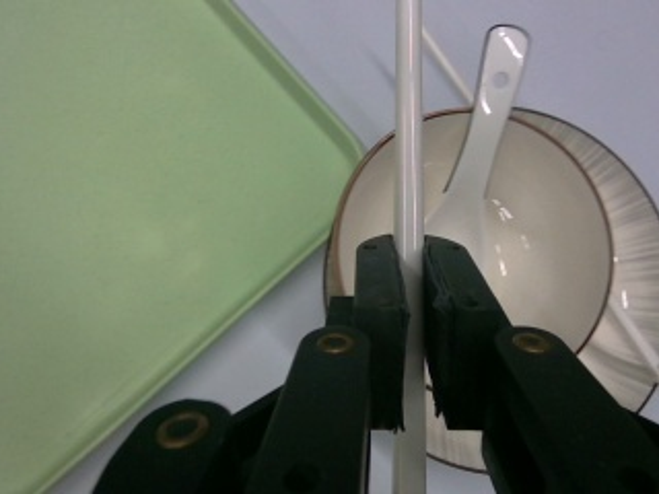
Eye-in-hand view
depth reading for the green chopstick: Not visible
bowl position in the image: 555,235
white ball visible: No
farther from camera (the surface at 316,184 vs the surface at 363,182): The surface at 316,184
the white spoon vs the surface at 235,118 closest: The white spoon
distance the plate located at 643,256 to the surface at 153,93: 27.7 cm
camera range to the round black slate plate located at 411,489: Not found
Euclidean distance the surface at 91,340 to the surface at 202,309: 5.6 cm
